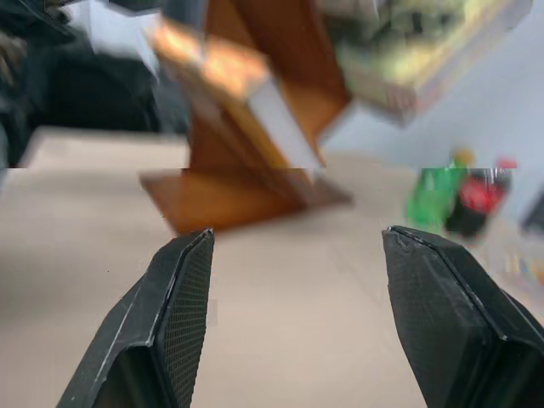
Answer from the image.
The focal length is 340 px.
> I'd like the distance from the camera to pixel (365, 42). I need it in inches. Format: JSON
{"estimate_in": 13.7}
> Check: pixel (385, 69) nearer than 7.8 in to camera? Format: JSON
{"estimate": false}
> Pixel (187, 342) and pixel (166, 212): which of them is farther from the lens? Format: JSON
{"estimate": "pixel (166, 212)"}
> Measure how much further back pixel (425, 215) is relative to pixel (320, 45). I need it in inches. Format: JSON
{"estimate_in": 5.0}
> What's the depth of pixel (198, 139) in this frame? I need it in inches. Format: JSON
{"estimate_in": 20.2}
